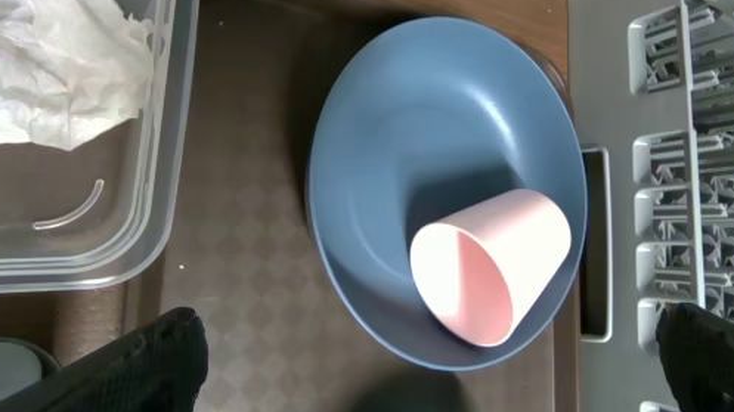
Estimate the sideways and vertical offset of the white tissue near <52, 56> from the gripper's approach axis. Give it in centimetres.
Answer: Shift 12.8 centimetres left and 3.3 centimetres up.
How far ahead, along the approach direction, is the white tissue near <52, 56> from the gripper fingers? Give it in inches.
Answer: About 3.6 inches along the axis.
